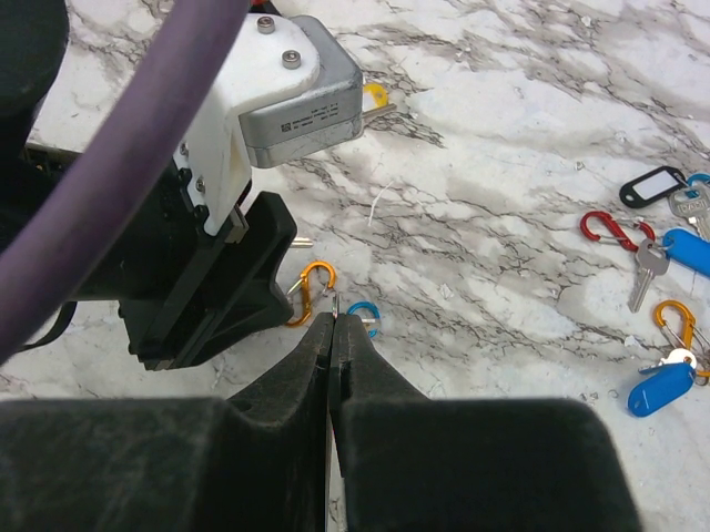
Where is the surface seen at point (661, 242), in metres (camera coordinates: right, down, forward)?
(0.213, -0.018, 0.302)

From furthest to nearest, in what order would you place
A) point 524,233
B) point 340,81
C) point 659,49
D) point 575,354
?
point 659,49
point 524,233
point 575,354
point 340,81

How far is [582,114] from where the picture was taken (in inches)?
13.52

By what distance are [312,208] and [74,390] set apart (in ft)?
0.66

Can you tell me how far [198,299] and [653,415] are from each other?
0.897 ft

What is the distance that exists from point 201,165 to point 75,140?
27.7 centimetres

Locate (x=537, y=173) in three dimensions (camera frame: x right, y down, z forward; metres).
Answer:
(0.135, -0.071, 0.326)

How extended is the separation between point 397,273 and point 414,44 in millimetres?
210

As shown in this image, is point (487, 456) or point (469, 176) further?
point (469, 176)

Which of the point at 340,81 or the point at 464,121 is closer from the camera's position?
the point at 340,81

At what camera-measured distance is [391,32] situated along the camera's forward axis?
1.248 ft

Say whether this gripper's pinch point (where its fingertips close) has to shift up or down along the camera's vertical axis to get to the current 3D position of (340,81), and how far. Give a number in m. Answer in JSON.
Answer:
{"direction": "up", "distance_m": 0.075}

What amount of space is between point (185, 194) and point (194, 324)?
0.06m

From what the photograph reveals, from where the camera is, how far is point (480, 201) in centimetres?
32.0

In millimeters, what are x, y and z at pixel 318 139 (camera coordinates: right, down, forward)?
(-13, -43, 144)

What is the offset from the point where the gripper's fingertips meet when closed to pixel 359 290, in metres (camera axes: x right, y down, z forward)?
(0.009, -0.003, 0.150)

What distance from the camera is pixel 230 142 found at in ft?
0.43

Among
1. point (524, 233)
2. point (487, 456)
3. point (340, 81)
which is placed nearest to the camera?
point (487, 456)

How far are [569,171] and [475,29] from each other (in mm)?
156

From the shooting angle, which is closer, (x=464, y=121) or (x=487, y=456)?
(x=487, y=456)

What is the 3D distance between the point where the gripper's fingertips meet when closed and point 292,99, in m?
0.07

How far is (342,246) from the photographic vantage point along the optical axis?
0.31 m

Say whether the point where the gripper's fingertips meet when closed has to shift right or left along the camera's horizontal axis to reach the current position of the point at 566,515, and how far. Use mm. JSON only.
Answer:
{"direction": "right", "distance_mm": 21}

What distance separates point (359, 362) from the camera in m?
0.10

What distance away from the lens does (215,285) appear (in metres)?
0.19

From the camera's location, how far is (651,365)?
0.28m

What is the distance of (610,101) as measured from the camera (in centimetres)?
34.7
